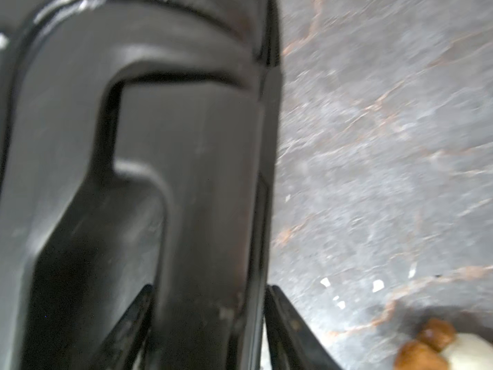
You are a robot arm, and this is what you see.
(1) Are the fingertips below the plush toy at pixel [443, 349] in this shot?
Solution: no
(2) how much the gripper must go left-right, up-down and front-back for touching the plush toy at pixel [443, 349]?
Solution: right by 7.6 in, down by 5.2 in, forward by 2.0 in
